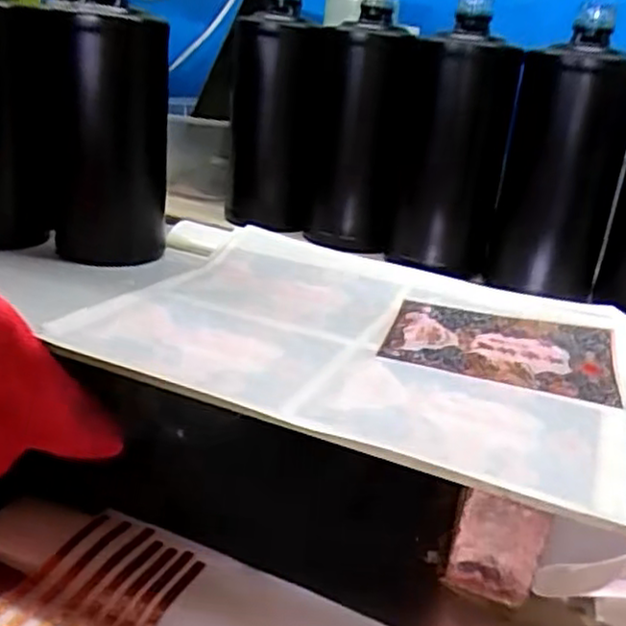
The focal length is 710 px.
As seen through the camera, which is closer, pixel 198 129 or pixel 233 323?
pixel 233 323

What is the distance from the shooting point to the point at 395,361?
0.407 metres

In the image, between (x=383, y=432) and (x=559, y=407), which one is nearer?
(x=383, y=432)

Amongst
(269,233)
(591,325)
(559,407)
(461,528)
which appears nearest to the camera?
(559,407)

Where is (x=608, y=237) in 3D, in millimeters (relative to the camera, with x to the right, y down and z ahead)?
(202, -51, 487)

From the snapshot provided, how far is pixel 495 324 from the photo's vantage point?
46.7 cm

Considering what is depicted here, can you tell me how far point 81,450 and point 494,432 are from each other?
228 mm

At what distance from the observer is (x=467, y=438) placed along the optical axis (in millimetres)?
335

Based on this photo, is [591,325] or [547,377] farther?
[591,325]

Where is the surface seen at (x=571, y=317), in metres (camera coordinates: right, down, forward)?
(0.176, 0.003, 0.483)

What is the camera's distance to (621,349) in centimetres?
44.3

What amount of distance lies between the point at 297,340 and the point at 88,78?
0.245m

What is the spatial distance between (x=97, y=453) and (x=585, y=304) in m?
0.337

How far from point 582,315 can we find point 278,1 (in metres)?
0.355

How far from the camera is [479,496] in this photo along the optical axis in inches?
15.94

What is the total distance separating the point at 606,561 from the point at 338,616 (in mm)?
159

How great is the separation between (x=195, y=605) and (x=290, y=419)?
0.128 meters

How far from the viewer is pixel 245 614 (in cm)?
37.9

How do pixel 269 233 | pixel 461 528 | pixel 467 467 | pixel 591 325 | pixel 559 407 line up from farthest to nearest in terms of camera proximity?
pixel 269 233, pixel 591 325, pixel 461 528, pixel 559 407, pixel 467 467

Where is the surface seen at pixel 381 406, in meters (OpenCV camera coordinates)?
(0.034, 0.047, 0.354)

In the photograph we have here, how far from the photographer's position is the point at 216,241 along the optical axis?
56.7cm

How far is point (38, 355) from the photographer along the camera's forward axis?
390 mm

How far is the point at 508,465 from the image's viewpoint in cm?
31.5
